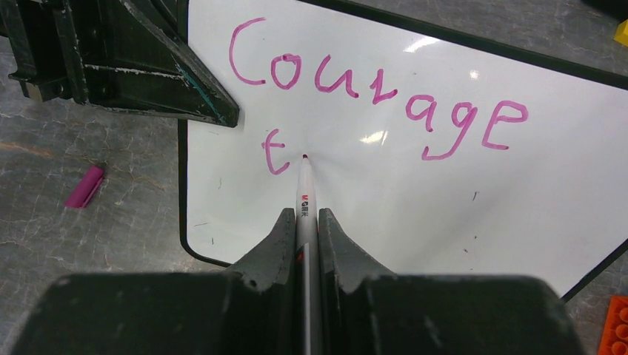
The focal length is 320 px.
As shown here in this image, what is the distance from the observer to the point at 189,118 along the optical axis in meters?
0.184

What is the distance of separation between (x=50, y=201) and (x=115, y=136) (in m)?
0.080

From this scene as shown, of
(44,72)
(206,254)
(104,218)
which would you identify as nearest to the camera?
(44,72)

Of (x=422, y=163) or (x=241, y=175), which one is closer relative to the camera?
(x=422, y=163)

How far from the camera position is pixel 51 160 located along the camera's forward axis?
0.967 feet

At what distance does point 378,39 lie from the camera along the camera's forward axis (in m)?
0.159

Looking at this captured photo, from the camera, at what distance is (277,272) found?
3.09 inches

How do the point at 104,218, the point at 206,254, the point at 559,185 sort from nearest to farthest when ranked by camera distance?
the point at 559,185, the point at 206,254, the point at 104,218

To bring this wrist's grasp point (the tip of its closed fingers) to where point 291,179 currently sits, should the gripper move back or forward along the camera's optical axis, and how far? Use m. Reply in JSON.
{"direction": "forward", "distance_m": 0.060}

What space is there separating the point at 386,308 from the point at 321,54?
0.501ft

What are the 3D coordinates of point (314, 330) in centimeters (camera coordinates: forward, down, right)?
(8.1, 3.9, 0.1)

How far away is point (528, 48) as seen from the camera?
37.3 centimetres

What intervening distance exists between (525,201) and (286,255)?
6.97 inches

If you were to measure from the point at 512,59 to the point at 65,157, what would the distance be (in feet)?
1.185

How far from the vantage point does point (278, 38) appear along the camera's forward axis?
0.538 feet

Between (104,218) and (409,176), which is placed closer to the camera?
(409,176)

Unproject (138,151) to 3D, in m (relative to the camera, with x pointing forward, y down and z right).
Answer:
(0.304, -0.026, -0.167)

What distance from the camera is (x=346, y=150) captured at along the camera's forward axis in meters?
0.194

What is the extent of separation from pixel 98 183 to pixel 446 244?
0.300m

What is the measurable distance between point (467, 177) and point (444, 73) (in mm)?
67

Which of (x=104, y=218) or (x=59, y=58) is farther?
(x=104, y=218)

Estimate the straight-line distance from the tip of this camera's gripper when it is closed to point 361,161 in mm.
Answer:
63

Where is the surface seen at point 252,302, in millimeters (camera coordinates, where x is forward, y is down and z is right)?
(44, 17, -8)

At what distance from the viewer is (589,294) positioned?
0.305 meters

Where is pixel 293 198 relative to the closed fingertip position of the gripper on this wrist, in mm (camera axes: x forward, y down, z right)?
(69, -4, -12)

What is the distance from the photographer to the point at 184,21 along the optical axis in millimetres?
164

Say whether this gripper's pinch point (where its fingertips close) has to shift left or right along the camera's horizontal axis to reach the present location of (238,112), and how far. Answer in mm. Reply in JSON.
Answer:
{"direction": "left", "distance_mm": 42}
